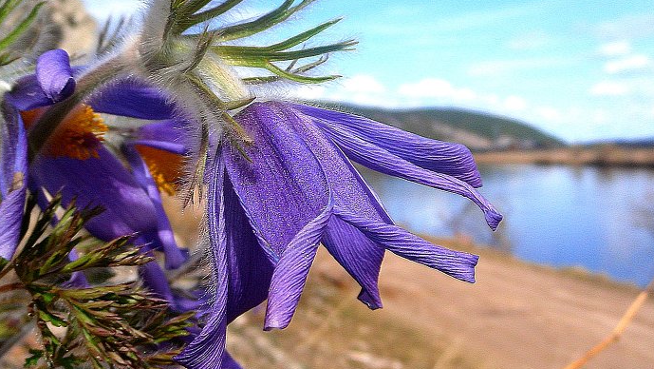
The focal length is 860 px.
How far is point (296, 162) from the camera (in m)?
0.13
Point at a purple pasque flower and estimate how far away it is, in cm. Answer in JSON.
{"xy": [312, 211], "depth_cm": 12.8}
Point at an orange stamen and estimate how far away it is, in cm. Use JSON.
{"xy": [73, 133], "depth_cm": 14.8}
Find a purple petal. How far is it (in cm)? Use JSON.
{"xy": [230, 275], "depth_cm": 12.7}
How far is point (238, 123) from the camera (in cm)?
13.1
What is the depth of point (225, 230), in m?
0.13
